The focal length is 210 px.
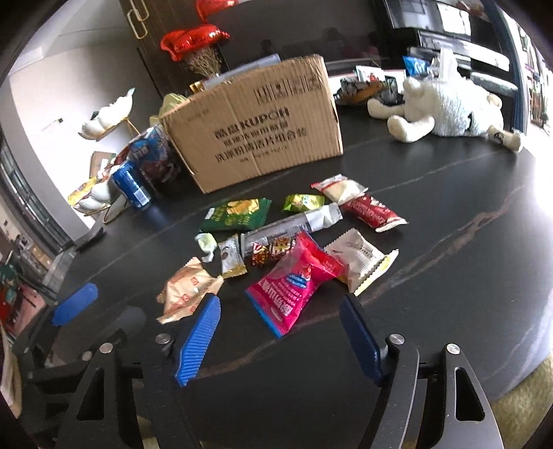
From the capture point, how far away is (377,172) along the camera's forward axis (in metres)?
0.247

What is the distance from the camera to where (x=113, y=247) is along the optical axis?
0.348m

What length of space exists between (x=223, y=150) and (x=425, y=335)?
0.314m

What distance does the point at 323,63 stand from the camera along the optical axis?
19.1 cm

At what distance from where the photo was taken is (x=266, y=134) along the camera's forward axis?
26.4 centimetres

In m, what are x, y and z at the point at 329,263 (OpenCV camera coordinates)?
(0.037, 0.019, 0.154)

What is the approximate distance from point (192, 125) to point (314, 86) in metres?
0.167

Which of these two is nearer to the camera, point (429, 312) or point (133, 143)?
point (429, 312)

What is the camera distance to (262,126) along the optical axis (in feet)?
0.835

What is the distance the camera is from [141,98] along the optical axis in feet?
7.562

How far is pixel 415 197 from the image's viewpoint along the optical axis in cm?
20.1

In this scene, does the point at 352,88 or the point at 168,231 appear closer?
the point at 168,231

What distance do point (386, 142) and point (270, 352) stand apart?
337 millimetres

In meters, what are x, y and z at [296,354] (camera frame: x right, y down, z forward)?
(0.013, 0.087, 0.141)

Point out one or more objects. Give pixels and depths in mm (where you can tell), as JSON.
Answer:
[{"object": "white plush toy", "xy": [446, 107]}, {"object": "red bar", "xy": [372, 211], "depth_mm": 185}, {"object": "green packet", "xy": [238, 214], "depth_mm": 255}, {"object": "white packet", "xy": [359, 259], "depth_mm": 147}, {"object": "silver bar", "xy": [294, 225], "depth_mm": 209}, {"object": "pink packet", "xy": [294, 283], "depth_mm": 153}]

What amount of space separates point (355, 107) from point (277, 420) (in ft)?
1.836

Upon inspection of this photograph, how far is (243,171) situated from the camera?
30.8cm
